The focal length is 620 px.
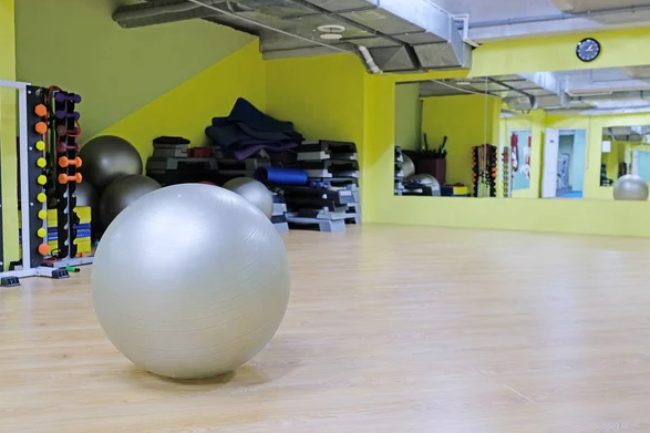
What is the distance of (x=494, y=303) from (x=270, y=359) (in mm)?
1588

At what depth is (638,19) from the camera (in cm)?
638

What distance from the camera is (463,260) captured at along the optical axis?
17.0 feet

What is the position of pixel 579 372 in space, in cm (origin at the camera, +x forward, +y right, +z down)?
(232, 96, 59)

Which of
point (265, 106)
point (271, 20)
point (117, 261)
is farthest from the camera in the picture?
point (265, 106)

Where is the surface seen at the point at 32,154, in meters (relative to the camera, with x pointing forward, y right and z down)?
(4.24, -2.01, -0.43)

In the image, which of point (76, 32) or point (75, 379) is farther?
point (76, 32)

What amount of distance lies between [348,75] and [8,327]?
6.56 m

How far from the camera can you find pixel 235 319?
2.03m

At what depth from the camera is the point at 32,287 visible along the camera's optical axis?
3.93 metres

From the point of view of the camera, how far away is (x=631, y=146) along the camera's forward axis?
7853mm

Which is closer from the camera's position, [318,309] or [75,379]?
[75,379]

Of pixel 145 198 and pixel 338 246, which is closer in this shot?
pixel 145 198

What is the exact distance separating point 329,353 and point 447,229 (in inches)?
224

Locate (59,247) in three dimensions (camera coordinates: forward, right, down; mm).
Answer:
(4674, -2014, 235)

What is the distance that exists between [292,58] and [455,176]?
2948mm

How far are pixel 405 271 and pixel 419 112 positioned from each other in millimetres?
4769

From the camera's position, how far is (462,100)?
847cm

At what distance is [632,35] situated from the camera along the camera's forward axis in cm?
691

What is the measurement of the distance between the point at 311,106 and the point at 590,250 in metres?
4.58

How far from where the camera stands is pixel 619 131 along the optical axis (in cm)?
786

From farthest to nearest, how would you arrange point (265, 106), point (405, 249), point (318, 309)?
point (265, 106)
point (405, 249)
point (318, 309)

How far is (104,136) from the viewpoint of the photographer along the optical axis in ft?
20.4
